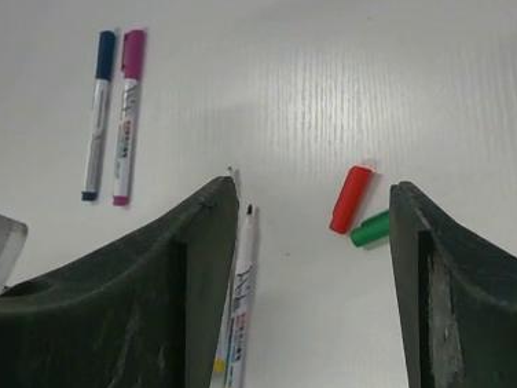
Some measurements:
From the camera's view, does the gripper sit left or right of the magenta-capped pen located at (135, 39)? Right.
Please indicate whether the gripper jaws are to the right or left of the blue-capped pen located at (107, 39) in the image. Right.
